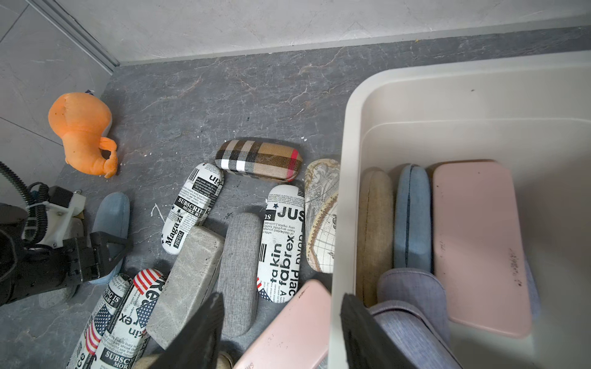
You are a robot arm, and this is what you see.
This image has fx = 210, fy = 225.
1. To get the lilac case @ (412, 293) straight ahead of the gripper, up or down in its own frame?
Down.
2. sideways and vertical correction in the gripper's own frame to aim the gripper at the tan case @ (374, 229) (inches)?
4.0 inches right, 2.5 inches down.
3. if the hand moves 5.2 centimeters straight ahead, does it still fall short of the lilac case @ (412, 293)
Yep.
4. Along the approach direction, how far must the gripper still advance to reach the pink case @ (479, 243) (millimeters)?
105 millimeters.
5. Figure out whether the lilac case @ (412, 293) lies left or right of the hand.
Right.
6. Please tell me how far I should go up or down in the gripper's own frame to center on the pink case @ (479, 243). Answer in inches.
2.3 inches down.
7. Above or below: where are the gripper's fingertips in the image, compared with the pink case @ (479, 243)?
Below.
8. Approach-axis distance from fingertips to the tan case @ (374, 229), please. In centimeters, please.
13.0 centimeters.
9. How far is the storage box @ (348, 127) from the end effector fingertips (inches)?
5.3 inches.
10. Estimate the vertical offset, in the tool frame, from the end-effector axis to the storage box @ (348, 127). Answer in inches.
2.0 inches up.
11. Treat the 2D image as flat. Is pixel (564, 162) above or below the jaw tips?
Above.
